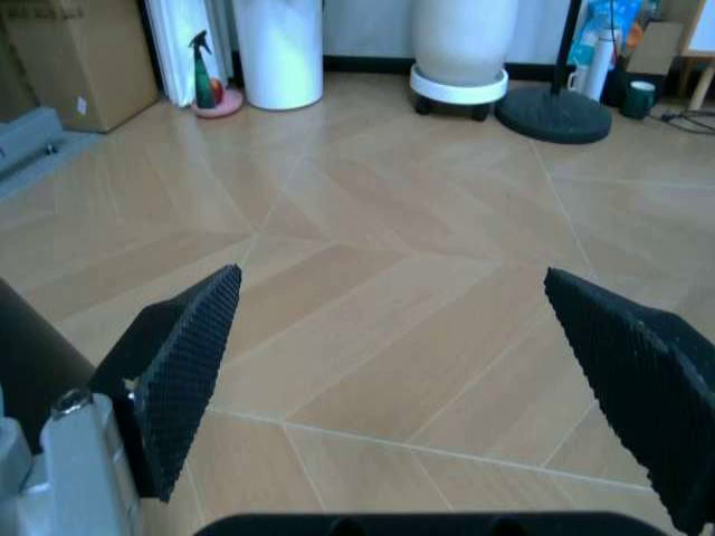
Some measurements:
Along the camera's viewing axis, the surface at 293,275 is 84cm out.
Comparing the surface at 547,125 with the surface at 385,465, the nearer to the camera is the surface at 385,465.
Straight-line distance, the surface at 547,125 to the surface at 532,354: 89cm.
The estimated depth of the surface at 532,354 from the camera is 68cm.
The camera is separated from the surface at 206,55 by 151cm.
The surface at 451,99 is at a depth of 140cm.
